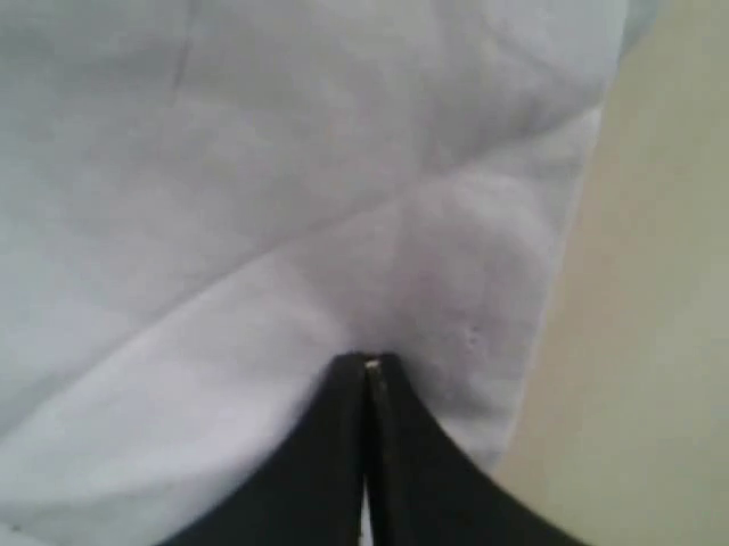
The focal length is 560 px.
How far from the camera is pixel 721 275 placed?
13.7 cm

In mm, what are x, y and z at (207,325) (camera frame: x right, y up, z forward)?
(-29, -15, 107)

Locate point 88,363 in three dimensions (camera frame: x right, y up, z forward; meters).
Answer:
(-0.049, -0.021, 0.101)

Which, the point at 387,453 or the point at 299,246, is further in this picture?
the point at 299,246

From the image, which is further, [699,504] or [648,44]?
[699,504]

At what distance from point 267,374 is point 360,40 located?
0.216 feet

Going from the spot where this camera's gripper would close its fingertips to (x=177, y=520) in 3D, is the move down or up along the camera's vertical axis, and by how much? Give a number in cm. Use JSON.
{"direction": "down", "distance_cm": 2.2}

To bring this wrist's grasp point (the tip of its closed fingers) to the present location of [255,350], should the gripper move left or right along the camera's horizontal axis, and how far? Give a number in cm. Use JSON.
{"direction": "left", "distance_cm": 2.3}

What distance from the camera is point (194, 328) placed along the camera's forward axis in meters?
0.106

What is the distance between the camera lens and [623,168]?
0.125m

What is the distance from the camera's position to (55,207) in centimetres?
9.3

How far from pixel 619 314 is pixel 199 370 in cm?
9.7

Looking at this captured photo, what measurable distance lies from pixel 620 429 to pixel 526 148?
0.264ft

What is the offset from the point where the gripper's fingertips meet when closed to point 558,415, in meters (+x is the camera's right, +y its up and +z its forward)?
(0.047, -0.010, 0.020)

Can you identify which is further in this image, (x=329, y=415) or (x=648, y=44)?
(x=648, y=44)

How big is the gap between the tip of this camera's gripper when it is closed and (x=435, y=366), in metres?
0.016

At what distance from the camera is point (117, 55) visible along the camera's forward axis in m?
0.088

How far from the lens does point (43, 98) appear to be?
0.088 m

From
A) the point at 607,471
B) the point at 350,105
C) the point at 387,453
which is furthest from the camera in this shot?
the point at 607,471

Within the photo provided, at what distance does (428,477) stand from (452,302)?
0.051m

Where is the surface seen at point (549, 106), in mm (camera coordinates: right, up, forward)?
(37, 28, 112)

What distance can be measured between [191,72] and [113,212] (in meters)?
0.027

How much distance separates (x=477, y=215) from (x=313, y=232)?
3.4cm

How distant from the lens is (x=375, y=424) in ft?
0.305

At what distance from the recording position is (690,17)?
11.8 cm

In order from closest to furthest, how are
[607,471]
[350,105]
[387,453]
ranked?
[387,453]
[350,105]
[607,471]

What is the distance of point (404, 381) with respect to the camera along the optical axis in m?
0.102
